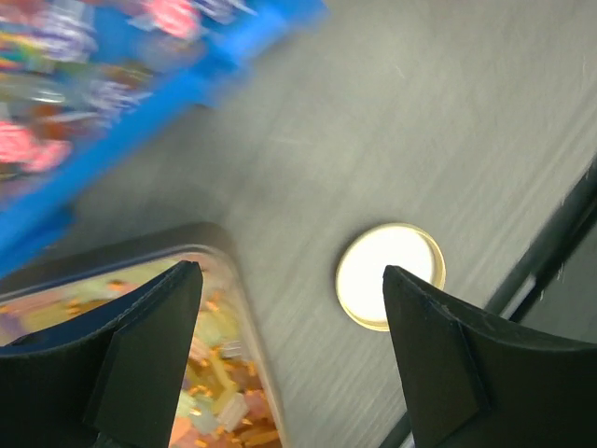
> Given pixel column 242, row 416 and pixel column 154, row 153, return the one closer to the camera.
pixel column 154, row 153
> Is pixel column 409, row 307 nearer the camera than pixel column 355, row 275 is? (yes/no)
yes
> Camera-to-pixel column 325, row 242 range (centimetres)? Leave out the unit.
27.5
> Between pixel column 288, row 128 and pixel column 154, row 153, how far is it (centimetres)? Leave out the unit.
9.1
> How far into the scene is pixel column 535, row 99, counting from the camera (centimetres)? Leave out the unit.
27.2
